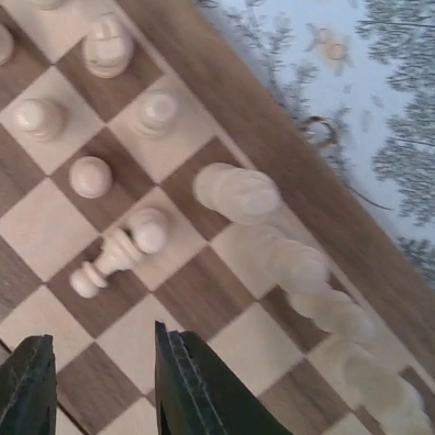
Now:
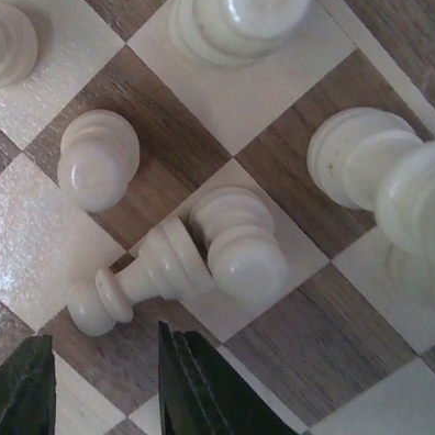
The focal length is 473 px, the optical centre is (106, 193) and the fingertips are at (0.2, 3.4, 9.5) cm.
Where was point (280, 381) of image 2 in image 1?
[184, 317]
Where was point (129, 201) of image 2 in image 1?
[103, 206]
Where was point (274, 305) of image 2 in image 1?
[179, 269]
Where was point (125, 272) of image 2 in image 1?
[102, 258]
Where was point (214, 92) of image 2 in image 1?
[148, 151]
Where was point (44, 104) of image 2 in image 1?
[62, 152]
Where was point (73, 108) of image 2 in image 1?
[77, 155]
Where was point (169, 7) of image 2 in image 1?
[127, 109]
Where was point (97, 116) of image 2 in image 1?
[90, 158]
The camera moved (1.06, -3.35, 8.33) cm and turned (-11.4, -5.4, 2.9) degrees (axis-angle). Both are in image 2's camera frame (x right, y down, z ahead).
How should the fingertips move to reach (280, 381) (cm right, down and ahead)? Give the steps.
Match in image 1: (184, 317)
Lens distortion: small
Corrected for the turn = (184, 317) rotated by (11.4, 5.4, -2.9) degrees = (231, 217)
Shift in y = 217 - 381 = -164 px
Pixels from centre = 217 - 193 = 24 px
Depth = (focal length * move down - pixels from centre * move ahead) / shift = (473 * (-3.35) - 24 * 8.33) / (-164) = (-1584.55 - 199.92) / (-164) = -1784.47 / (-164) = 10.9 cm
Right of the camera = (x - centre x) * depth / focal length = (280 - 106) * 10.9 / 473 = 4.0 cm
Down from the camera = (y - centre y) * depth / focal length = (381 - 193) * 10.9 / 473 = 4.3 cm
From the fingertips = (right, down, depth) - fingertips = (4.0, 4.3, 10.9) - (0.2, 3.4, 9.5) = (3.8, 0.9, 1.4) cm
Between the fingers? maybe
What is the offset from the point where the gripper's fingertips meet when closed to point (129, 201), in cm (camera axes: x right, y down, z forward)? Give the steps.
Match in image 1: (103, 206)
Lens distortion: small
Corrected for the turn = (103, 206) rotated by (11.4, 5.4, -2.9) degrees = (146, 110)
Shift in y = 110 - 201 = -91 px
Pixels from centre = 110 - 193 = -83 px
Depth = (focal length * move down - pixels from centre * move ahead) / shift = (473 * (-3.35) - (-83) * 8.33) / (-91) = (-1584.55 - (-691.39)) / (-91) = -893.16 / (-91) = 9.8 cm
Right of the camera = (x - centre x) * depth / focal length = (129 - 106) * 9.8 / 473 = 0.5 cm
Down from the camera = (y - centre y) * depth / focal length = (201 - 193) * 9.8 / 473 = 0.2 cm
From the fingertips = (right, down, depth) - fingertips = (0.5, 0.2, 9.8) - (0.2, 3.4, 9.5) = (0.3, -3.2, 0.3) cm
Between the fingers? no
